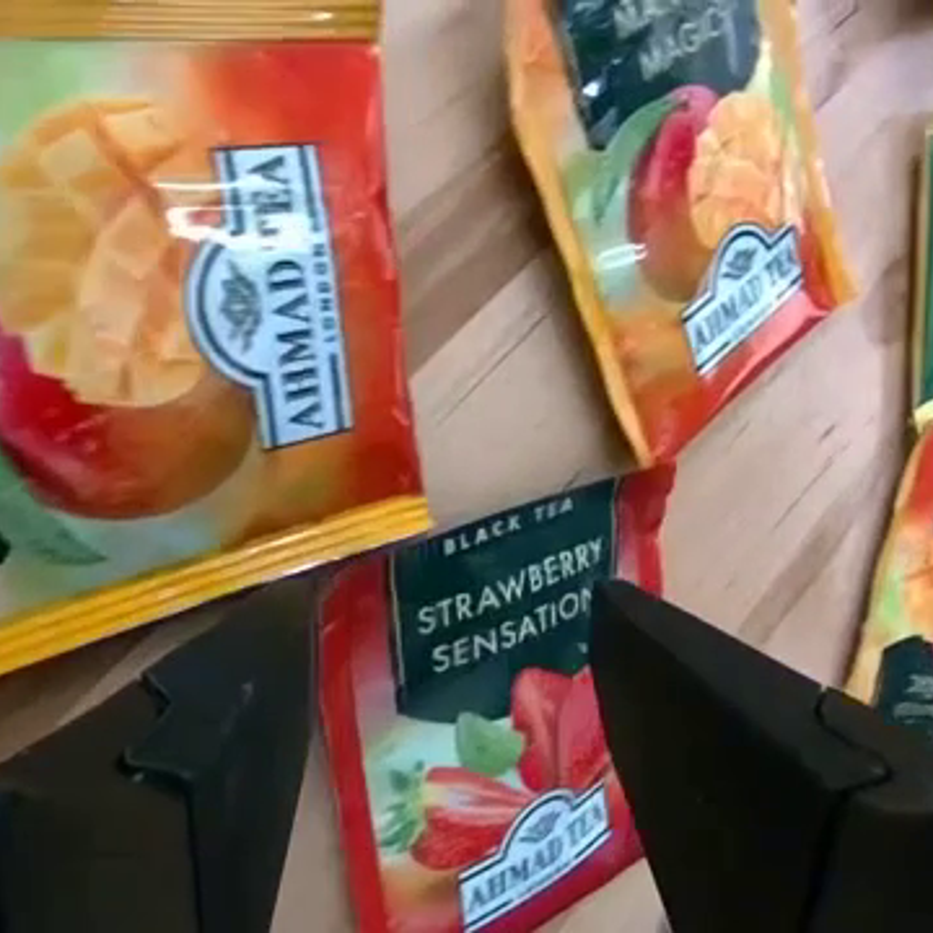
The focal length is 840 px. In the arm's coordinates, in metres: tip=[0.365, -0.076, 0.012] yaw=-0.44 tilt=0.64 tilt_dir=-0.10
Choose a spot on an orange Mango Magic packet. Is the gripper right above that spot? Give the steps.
Orange Mango Magic packet: pixel (1, 338)
Going straight down, the gripper lands at: (436, 606)
Gap right in the image ≈ -0.054 m
Gap up in the image ≈ 0.037 m
Image right, in the arm's axes = (cos(yaw), sin(yaw)) = (cos(-0.44), sin(-0.44)) = (0.905, -0.426)
Image up, in the arm's axes = (-sin(yaw), cos(yaw)) = (0.426, 0.905)
Move = gap right × image right + gap up × image up = -0.054 × (0.905, -0.426) + 0.037 × (0.426, 0.905) = (-0.033, 0.056) m
Target = tip + move = (0.365, -0.076) + (-0.033, 0.056) = (0.332, -0.020) m
Length of the move = √((-0.033)² + 0.056²) = 0.065 m
Lined up (within 0.02 m)? 0.065 ≥ 0.02, so no
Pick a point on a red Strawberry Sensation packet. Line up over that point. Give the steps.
Red Strawberry Sensation packet: pixel (496, 701)
Going straight down, the gripper lands at: (436, 606)
Gap right in the image ≈ 0.012 m
Gap up in the image ≈ -0.016 m
Image right, in the arm's axes = (cos(yaw), sin(yaw)) = (cos(-0.44), sin(-0.44)) = (0.905, -0.426)
Image up, in the arm's axes = (-sin(yaw), cos(yaw)) = (0.426, 0.905)
Move = gap right × image right + gap up × image up = 0.012 × (0.905, -0.426) + (-0.016) × (0.426, 0.905) = (0.004, -0.020) m
Target = tip + move = (0.365, -0.076) + (0.004, -0.020) = (0.369, -0.096) m
Length of the move = √(0.004² + (-0.020)²) = 0.02040 m
Lined up before moving (within 0.02 m)? 0.02040 ≥ 0.02, so no
